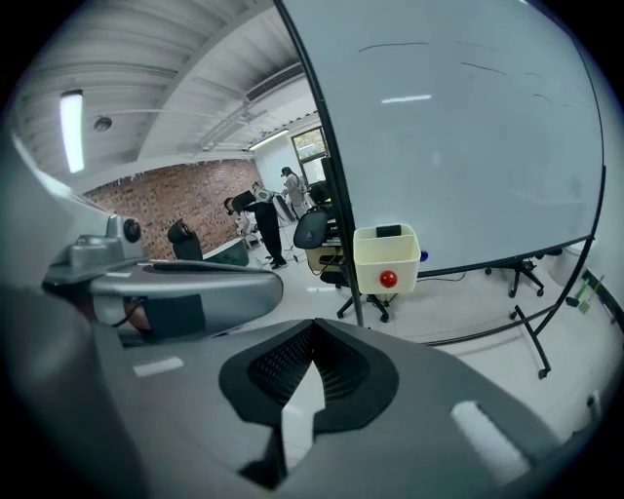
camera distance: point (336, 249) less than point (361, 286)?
No.
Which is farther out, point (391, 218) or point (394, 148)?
Point (391, 218) is the more distant one.
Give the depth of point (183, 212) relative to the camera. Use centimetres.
I'd estimate 236.9 cm.
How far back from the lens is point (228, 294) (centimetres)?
It's 7.9 cm away.
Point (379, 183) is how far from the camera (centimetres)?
It's roughly 26.7 cm from the lens.
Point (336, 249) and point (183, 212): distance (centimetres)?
320.3 cm
